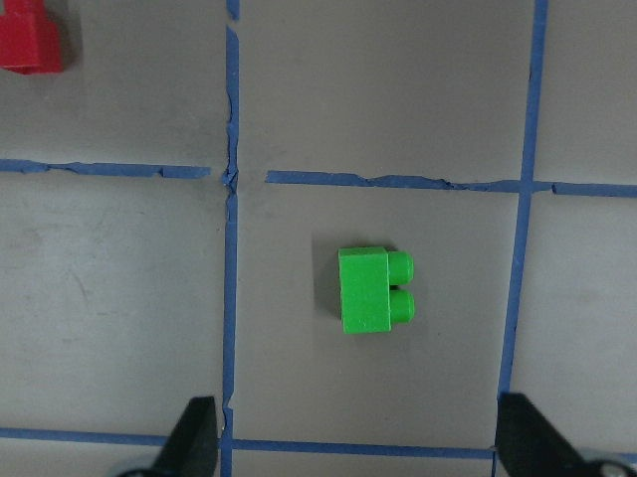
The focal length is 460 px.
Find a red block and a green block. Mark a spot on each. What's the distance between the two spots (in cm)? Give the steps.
Red block: at (30, 37), depth ≈ 33.0 cm
Green block: at (368, 268), depth ≈ 35.2 cm
Offset in the image plane ≈ 29.7 cm
Depth offset = 35.2 - 33.0 = 2.2 cm
Straight-line distance = √(offset in the image plane² + depth offset²) = √(29.7² + 2.2²) = 29.8 cm
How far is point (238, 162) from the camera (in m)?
0.37
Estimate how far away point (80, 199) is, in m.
0.38
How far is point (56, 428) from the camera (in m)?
0.41
